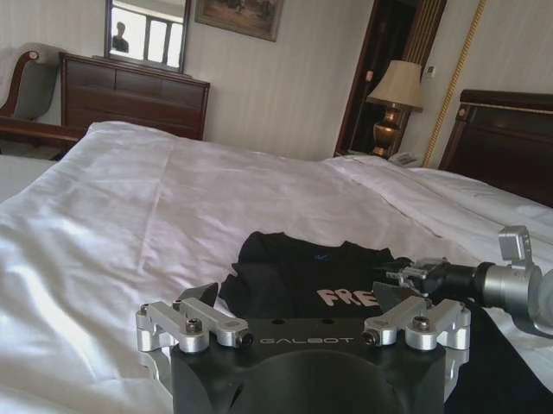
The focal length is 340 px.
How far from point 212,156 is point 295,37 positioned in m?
2.656

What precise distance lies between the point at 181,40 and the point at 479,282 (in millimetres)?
3409

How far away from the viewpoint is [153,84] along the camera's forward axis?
2.860 meters

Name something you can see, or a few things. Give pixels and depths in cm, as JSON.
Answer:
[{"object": "T-shirt", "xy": [294, 276], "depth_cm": 63.1}]

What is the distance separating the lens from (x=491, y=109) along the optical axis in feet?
6.657

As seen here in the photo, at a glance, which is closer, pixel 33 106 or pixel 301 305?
pixel 301 305

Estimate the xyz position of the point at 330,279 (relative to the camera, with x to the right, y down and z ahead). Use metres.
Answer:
(0.100, 0.129, 0.654)

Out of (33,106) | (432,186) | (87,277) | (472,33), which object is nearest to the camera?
(87,277)

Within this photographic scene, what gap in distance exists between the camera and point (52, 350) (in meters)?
0.365

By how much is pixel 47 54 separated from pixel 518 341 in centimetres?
314.9

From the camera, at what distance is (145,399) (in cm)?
33.5

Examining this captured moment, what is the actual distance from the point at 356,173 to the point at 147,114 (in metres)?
2.095

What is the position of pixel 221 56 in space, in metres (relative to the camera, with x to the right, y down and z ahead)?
(-0.563, -1.545, 3.364)

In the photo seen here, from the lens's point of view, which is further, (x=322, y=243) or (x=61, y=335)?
(x=322, y=243)

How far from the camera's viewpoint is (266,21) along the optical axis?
3.338 metres

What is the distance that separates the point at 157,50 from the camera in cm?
317.8

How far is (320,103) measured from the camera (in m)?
3.794

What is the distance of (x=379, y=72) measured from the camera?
3.657 metres
